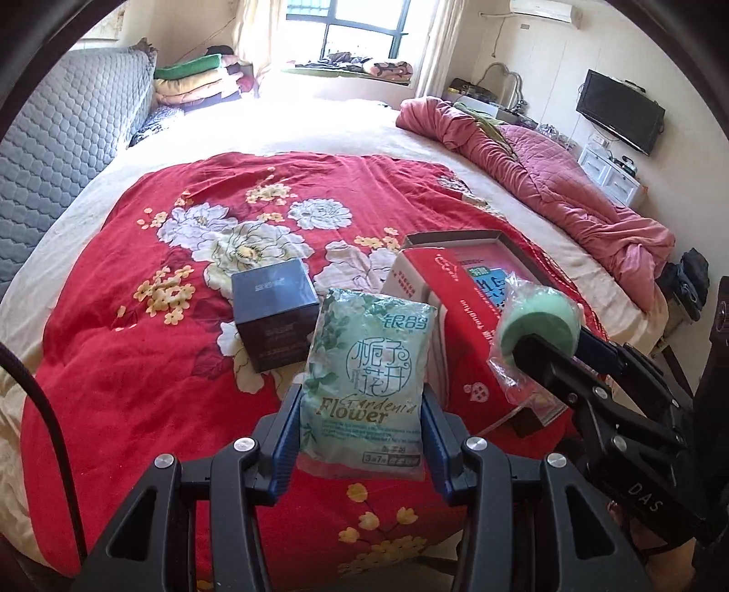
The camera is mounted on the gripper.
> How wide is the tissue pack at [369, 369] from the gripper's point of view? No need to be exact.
Roughly 4 cm.
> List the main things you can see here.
A bed, a red floral quilt, a pink quilt, a green pack, a dark blue box, a red box, a round green item in clear plastic, folded fabrics, a window, a television, an air conditioner and black grippers.
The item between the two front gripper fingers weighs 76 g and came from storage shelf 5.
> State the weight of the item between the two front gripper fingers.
76 g
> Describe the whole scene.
A bright bedroom is seen past black gripper parts, with a large bed covered by a red floral quilt. A green Gardenia Flower pack, a dark blue box and a red box are in front, and a pink quilt is bunched along the right side of the bed. Folded fabrics are stacked near the window, and a television and an air conditioner are on the wall.
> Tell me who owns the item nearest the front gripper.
Can't tell from the photo.
